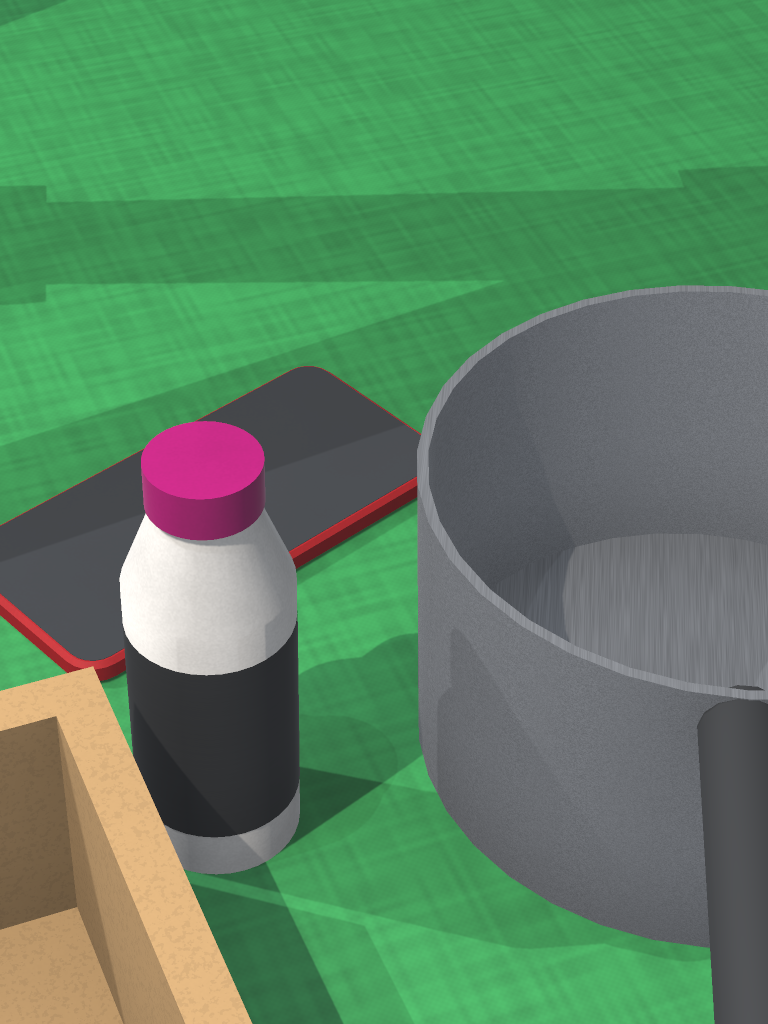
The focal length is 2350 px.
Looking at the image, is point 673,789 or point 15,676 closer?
point 673,789

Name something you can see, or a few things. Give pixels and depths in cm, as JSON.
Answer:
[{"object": "bottle", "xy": [213, 651], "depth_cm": 58.2}]

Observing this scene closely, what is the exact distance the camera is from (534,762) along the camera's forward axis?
60.1 cm

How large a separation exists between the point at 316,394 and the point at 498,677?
21.3 centimetres

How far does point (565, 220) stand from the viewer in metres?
0.881

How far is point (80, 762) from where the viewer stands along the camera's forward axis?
565 mm

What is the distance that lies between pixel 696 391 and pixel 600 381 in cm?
3.1

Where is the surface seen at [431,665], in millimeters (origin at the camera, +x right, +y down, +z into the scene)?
(13, 41, 634)

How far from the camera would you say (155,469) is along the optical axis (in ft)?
1.864

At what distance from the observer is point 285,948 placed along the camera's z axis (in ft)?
2.027

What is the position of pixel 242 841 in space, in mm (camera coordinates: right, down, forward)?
(-38, 88, 630)

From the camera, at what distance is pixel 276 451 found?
76.1 centimetres

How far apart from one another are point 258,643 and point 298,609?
130 millimetres

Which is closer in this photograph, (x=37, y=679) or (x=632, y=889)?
(x=632, y=889)

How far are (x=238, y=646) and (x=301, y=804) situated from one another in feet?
0.290

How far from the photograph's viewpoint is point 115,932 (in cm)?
57.0

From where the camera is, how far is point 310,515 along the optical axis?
0.738 metres

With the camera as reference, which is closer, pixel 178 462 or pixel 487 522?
pixel 178 462
